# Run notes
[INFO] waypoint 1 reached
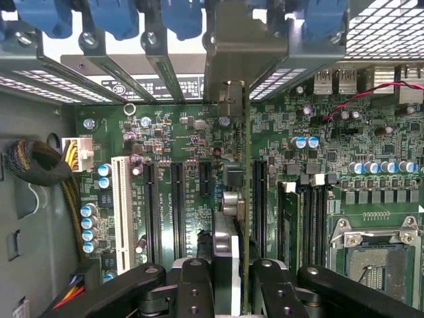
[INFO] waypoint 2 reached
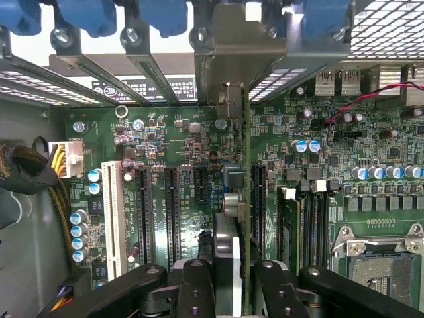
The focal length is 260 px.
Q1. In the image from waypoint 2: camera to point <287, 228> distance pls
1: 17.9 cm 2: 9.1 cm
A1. 1: 17.9 cm

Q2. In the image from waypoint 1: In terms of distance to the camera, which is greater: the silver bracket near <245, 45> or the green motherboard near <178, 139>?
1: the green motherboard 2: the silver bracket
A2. 1: the green motherboard

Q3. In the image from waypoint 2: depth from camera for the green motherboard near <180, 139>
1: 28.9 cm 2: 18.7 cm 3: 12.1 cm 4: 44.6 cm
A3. 2: 18.7 cm

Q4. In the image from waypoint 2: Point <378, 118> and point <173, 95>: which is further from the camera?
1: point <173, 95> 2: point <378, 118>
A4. 2: point <378, 118>

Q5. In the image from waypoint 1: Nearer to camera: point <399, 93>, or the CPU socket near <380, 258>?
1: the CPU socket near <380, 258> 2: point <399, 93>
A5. 2: point <399, 93>

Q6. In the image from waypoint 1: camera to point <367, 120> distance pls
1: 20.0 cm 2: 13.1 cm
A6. 1: 20.0 cm

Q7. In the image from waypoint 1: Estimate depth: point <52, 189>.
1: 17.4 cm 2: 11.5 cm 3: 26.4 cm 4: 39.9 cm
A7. 1: 17.4 cm

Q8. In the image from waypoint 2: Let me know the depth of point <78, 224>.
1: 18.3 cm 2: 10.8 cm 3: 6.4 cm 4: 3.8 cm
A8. 1: 18.3 cm

